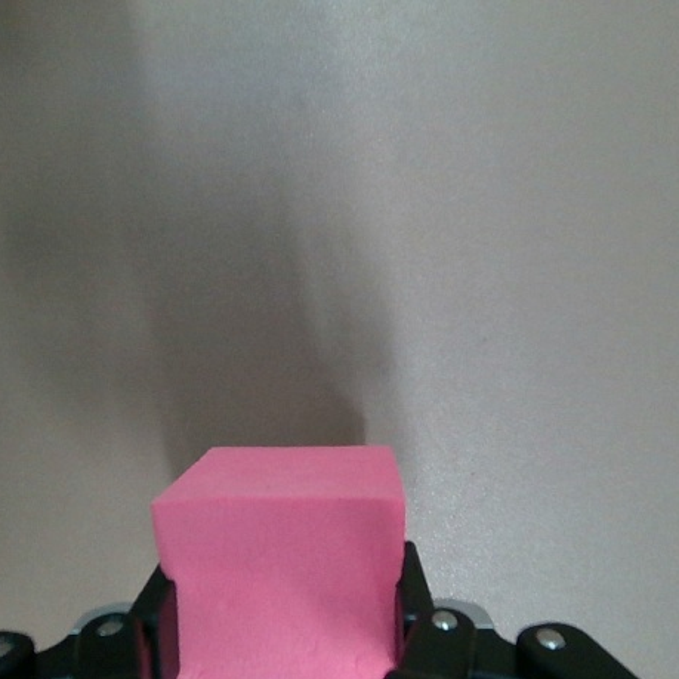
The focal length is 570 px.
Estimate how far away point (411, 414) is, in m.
0.21
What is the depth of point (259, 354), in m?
0.21
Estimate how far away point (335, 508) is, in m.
0.13
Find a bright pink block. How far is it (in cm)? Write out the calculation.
Position in the image: (278, 540)
Edges: (169, 578), (398, 578)
Size in pixels = 398 - 169 = 229 px
Real size ≈ 5.3 cm
Distance from the camera = focal length * real size / size in pixels = 570 * 5.3 / 229 = 13.2 cm
